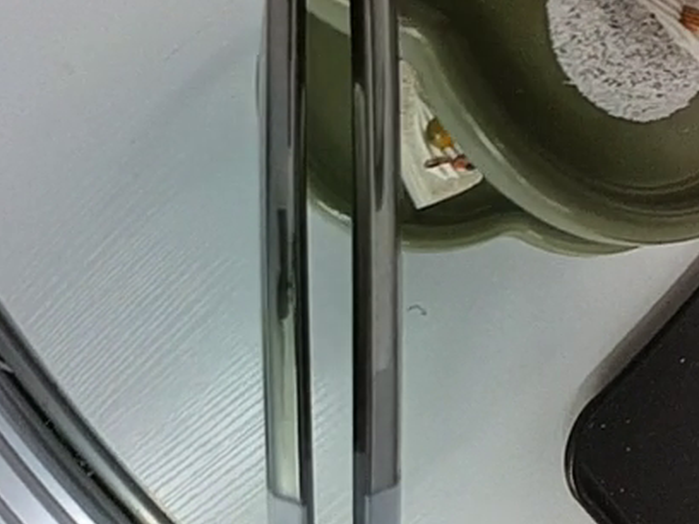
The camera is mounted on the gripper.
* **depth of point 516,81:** 0.158 m
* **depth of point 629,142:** 0.161 m
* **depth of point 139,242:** 0.286 m
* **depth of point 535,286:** 0.292 m
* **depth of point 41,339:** 0.284 m
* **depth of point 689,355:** 0.293 m
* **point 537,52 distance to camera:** 0.160 m
